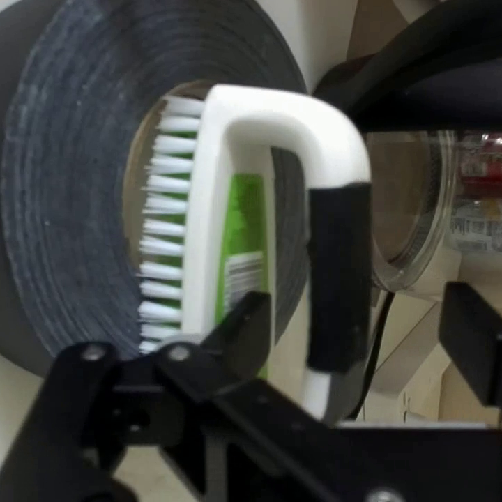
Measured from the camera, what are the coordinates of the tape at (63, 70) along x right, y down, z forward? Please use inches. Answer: (-1.9, -1.8, 5.1)
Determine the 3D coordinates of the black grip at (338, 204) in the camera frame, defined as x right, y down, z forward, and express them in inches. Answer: (0.9, -0.5, 5.4)
